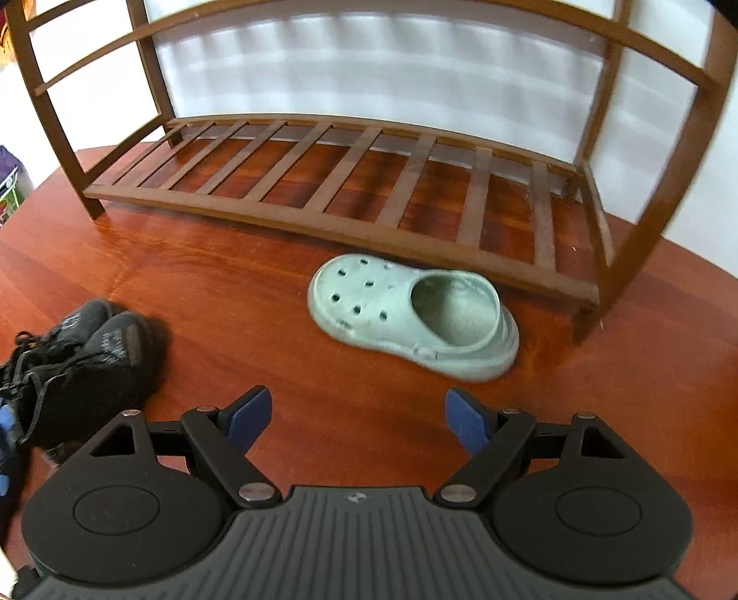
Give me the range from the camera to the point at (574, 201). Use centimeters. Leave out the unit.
38.0
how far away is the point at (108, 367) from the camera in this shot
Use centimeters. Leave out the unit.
22.2
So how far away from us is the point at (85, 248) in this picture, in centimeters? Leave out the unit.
38.3
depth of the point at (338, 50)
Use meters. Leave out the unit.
0.344
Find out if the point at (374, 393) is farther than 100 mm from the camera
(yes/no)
yes
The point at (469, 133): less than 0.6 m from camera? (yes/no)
yes
